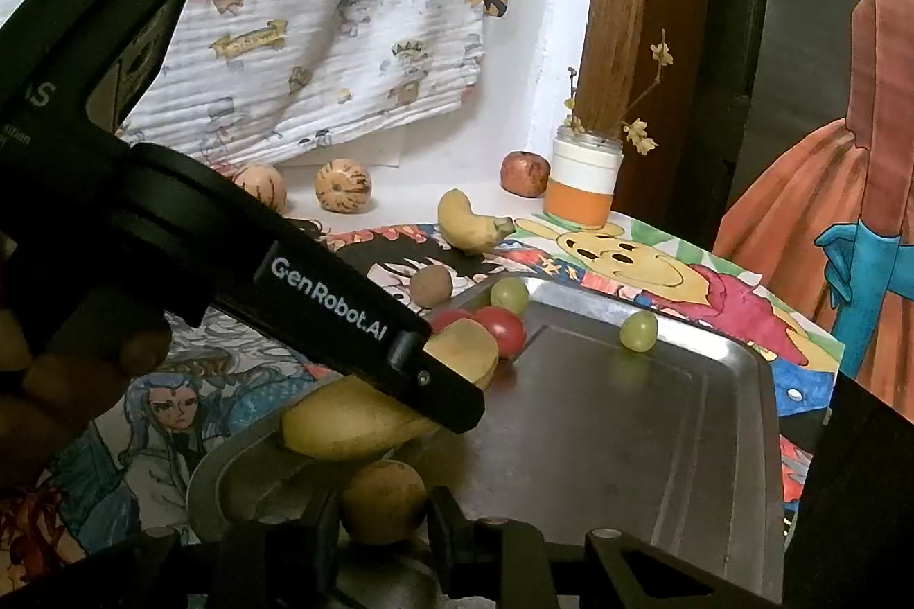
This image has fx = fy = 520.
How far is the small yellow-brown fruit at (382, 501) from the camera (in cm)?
15.2
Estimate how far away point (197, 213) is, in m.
0.095
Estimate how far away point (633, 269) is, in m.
0.453
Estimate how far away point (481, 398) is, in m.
0.178
